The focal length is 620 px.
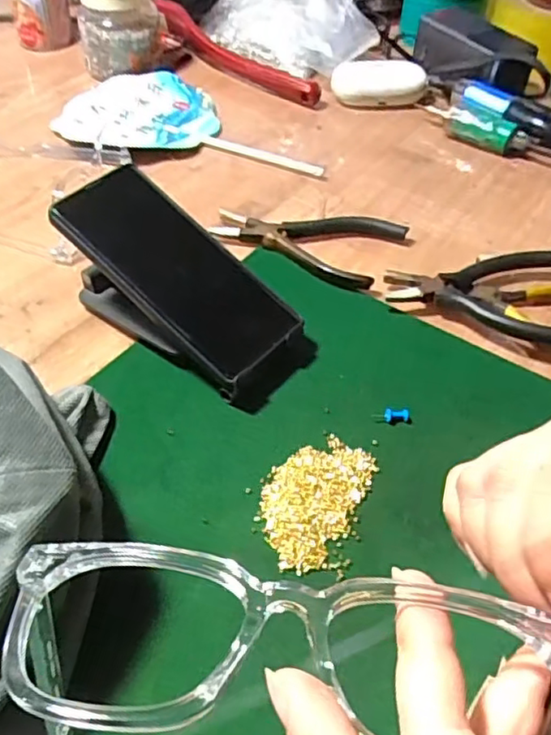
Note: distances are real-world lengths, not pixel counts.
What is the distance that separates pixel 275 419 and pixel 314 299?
0.117 metres

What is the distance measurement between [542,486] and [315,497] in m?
0.190

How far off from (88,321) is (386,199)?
0.275 m

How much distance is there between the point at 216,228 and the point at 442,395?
0.223 m

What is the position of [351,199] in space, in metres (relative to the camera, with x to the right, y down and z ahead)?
(0.062, -0.138, 0.544)

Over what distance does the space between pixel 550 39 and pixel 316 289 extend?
493 mm

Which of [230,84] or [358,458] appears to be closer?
[358,458]

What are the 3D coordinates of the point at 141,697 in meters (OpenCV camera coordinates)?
(-0.060, 0.148, 0.259)

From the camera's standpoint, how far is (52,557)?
0.164 meters

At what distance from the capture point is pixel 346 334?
1.422ft

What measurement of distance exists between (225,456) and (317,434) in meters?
0.057

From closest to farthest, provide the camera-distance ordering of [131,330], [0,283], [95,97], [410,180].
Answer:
[131,330]
[0,283]
[410,180]
[95,97]

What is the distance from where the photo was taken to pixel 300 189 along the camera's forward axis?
554mm

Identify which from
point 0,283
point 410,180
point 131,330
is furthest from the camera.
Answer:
point 410,180

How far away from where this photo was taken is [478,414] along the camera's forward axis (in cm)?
38.6

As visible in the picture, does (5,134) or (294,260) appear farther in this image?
(5,134)

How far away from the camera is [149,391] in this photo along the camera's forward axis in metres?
0.390

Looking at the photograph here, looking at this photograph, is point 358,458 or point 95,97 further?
point 95,97

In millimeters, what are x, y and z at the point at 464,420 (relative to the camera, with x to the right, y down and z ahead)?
(115, 34, 383)

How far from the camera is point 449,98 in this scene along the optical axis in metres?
0.662

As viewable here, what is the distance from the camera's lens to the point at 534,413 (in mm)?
385

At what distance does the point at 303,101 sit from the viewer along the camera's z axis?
65.8 centimetres

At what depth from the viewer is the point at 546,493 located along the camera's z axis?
15.2cm
